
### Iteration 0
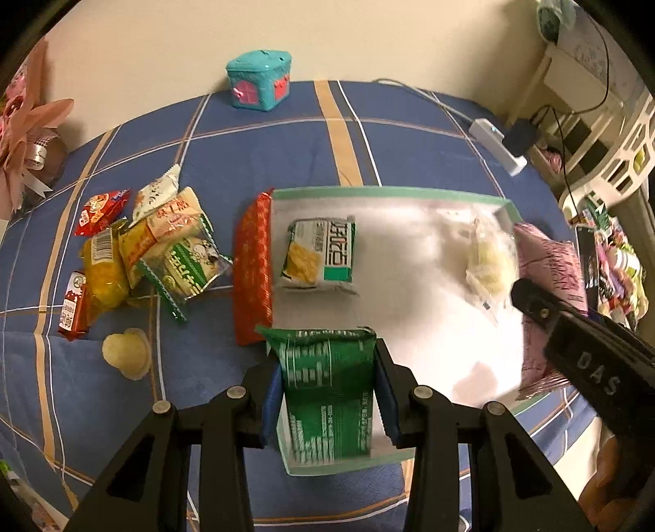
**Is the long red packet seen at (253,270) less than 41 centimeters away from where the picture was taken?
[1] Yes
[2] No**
1

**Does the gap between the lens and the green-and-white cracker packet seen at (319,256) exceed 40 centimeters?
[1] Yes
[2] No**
2

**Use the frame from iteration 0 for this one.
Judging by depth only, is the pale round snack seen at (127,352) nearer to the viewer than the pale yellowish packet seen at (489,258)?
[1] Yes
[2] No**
1


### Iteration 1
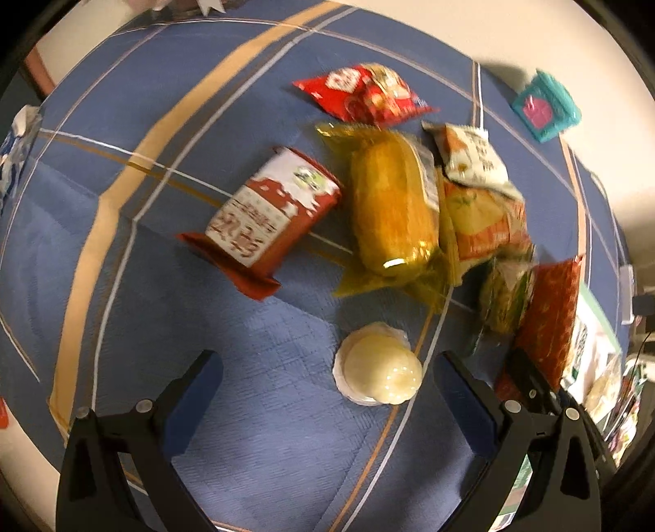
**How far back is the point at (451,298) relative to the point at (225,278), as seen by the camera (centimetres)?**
2.0 centimeters


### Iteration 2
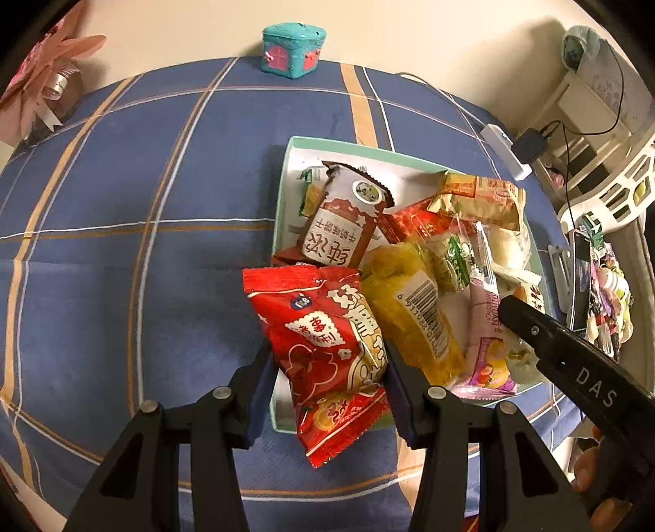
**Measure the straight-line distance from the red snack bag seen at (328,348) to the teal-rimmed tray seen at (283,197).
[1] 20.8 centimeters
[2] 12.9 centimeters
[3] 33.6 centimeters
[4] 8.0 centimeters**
2

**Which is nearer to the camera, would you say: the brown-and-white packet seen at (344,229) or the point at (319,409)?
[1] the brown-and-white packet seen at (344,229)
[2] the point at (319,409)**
2

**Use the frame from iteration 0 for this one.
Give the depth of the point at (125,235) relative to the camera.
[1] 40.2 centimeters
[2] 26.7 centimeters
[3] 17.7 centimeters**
3

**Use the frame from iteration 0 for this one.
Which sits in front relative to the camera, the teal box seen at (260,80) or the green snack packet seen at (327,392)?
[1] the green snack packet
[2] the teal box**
1

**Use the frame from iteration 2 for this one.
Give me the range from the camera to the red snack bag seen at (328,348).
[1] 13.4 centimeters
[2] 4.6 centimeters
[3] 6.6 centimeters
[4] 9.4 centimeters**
4

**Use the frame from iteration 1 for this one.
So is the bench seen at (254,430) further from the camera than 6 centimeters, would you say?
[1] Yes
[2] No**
1

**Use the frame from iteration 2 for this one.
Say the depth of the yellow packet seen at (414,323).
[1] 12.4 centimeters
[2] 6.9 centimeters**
1

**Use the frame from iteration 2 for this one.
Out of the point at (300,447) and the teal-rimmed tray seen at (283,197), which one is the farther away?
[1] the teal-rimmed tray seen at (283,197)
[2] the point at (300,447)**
1

